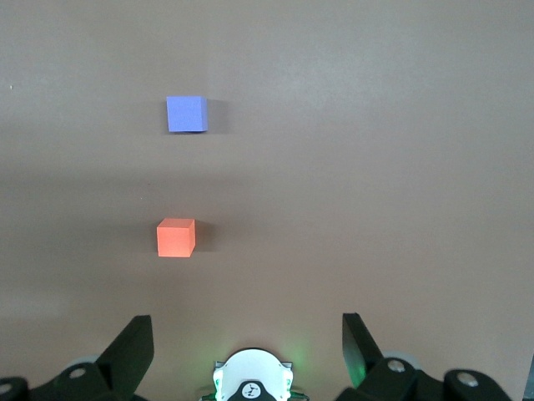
Prompt: Determine the physical width of the orange block near column 175, row 231. Report lengths in centimeters. Roughly is fine. Return JSON.
Response: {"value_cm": 7}

Prompt: Quick one: depth of the orange block near column 175, row 231 (centimeters)? Roughly is fine. Return JSON.
Response: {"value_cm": 62}

Prompt: What gripper opening do I need for the blue block near column 186, row 110 (centimeters)? Roughly is fine. Return JSON.
Response: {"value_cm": 7}

